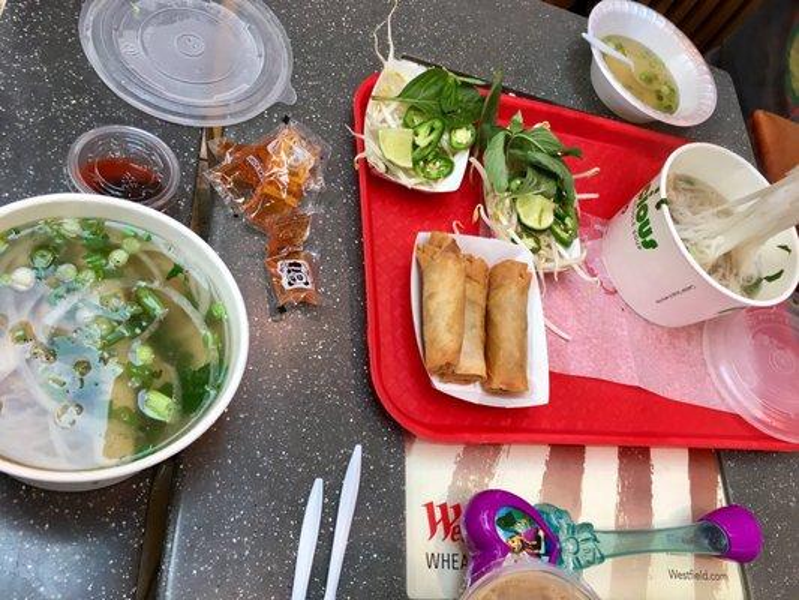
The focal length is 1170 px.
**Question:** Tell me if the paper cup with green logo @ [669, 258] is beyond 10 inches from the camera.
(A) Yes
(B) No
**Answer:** (A)

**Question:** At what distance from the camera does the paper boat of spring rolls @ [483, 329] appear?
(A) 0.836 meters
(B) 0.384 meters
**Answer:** (A)

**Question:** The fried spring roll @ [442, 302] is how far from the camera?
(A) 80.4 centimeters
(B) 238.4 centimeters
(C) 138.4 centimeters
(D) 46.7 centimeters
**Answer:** (A)

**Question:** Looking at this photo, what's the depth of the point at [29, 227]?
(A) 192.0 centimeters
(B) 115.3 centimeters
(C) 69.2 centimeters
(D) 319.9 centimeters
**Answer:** (C)

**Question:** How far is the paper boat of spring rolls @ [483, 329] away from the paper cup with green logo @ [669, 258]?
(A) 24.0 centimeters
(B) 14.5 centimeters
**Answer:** (B)

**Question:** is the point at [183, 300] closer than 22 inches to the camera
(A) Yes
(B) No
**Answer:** (B)

